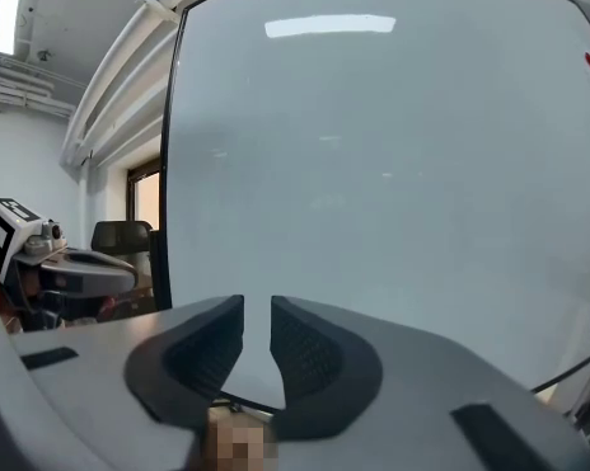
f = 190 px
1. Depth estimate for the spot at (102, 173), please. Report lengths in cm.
154.5cm.
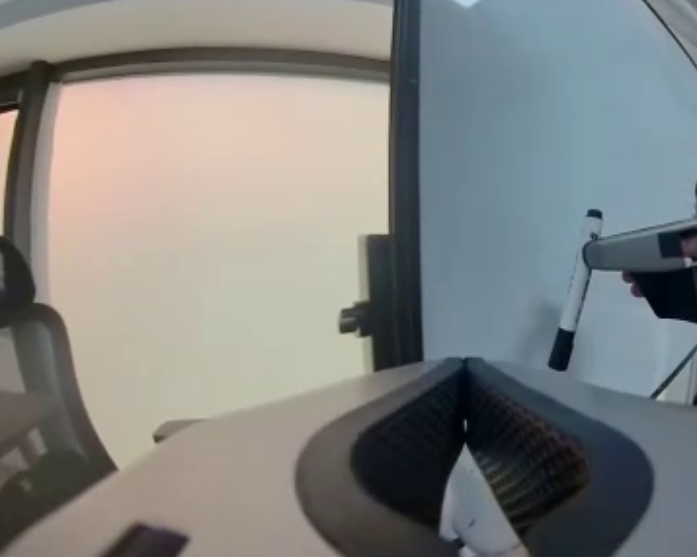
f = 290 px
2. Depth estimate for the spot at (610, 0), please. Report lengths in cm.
22.3cm.
